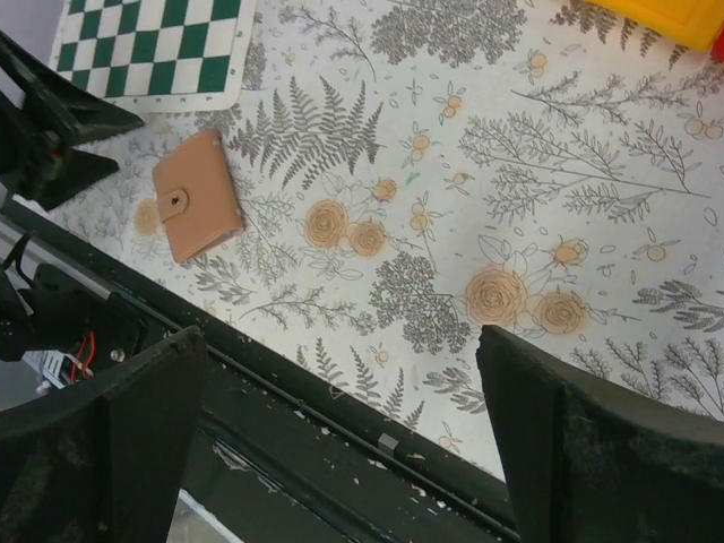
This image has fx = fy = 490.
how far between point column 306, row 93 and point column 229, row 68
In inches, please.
3.9

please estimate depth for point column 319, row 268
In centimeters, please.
39.4

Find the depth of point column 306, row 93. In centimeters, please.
42.0

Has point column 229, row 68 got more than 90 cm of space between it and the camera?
No.

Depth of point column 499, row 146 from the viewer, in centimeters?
34.2

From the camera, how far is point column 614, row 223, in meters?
0.305

